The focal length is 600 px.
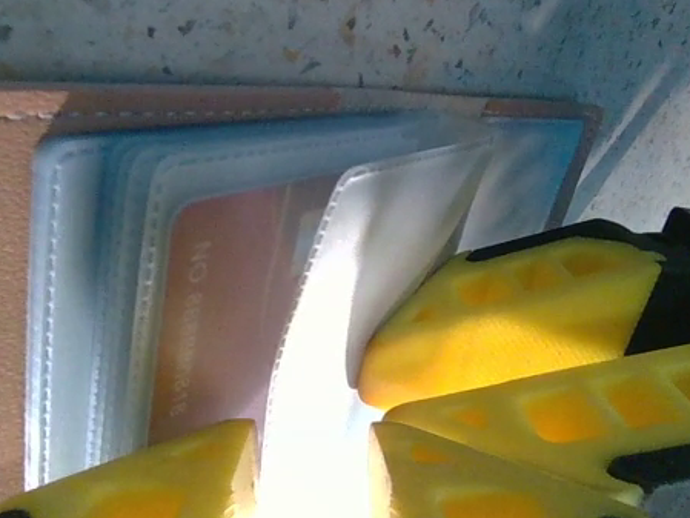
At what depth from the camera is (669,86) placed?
0.21m

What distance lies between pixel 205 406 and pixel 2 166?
47mm

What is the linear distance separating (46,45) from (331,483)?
12.0cm

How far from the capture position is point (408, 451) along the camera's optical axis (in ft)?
0.26

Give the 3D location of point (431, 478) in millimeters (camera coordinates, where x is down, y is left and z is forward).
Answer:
(26, -10, 73)

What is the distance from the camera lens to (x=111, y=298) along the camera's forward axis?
7.5 cm

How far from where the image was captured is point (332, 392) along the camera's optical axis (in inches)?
4.87

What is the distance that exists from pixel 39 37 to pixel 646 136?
0.21 meters

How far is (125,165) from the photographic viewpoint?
68 millimetres

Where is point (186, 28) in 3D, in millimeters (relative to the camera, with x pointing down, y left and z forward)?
(-29, 20, 72)

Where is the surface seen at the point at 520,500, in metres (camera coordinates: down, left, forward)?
(0.027, -0.020, 0.070)

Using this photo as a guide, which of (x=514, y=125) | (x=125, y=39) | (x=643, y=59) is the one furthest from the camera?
(x=643, y=59)

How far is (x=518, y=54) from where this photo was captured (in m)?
0.13

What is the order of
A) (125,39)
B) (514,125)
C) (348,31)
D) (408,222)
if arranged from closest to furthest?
(125,39) < (348,31) < (408,222) < (514,125)

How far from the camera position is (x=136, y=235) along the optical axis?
7.0 cm

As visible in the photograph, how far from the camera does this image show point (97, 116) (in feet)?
0.22

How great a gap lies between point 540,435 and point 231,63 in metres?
0.07

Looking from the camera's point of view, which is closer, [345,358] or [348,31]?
[348,31]

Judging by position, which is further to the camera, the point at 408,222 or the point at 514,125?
the point at 514,125

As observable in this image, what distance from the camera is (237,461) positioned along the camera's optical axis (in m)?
0.07

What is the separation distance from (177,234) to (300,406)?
55mm

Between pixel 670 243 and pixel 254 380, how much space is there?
0.10 meters

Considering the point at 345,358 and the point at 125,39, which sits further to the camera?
the point at 345,358
